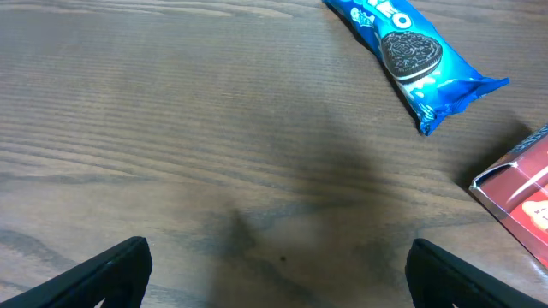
Please check if the fingers are aligned to the blue Oreo packet @ (440, 84) within 46 mm. Answer yes or no.
Answer:
No
Please estimate how far the blue Oreo packet @ (440, 84) lies ahead of the gripper tips along its pointing axis.
Answer:
113 mm
The red packet @ (509, 187) — how far ahead of the fingertips along the approach axis?
Answer:
53 mm
Which side of the fingers is the red packet @ (509, 187) on, and how far over?
Answer:
Right: 124 mm
